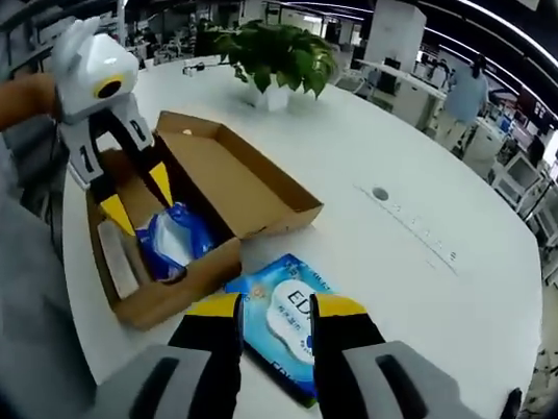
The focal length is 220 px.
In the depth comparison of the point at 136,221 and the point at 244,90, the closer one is the point at 136,221.
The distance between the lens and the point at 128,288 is 7.2in.
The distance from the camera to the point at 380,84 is 142.0in.
